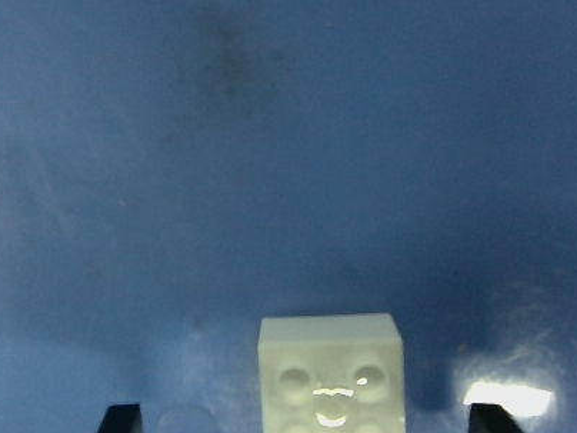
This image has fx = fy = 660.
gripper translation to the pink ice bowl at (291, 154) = Pink ice bowl not found
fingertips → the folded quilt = Not found
TCP vertical move in camera frame for the block at (333, 393) = Up
